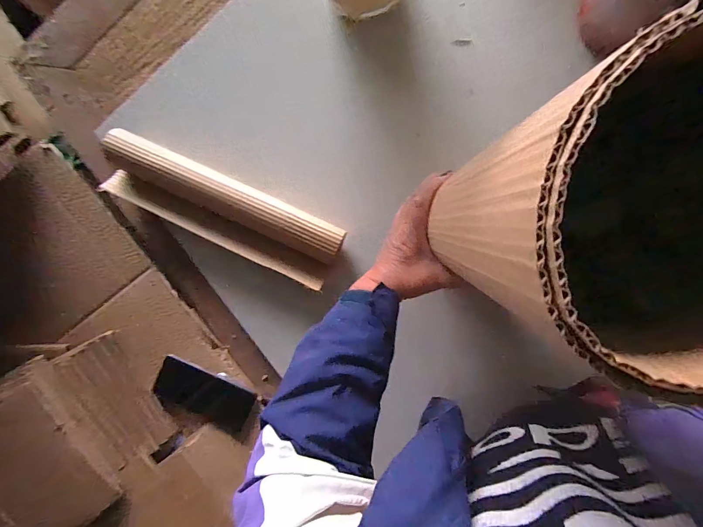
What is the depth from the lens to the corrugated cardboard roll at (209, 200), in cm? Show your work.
Edges: (102, 149), (336, 259)
Real size across the line of sight ≈ 41.0 cm
Size in pixels = √((336 - 102)² + (259 - 149)²) = 259 px
Focal length ≈ 340 px
Distance = focal length × real size / size in pixels = 340 × 41.0 / 259 = 53.8 cm
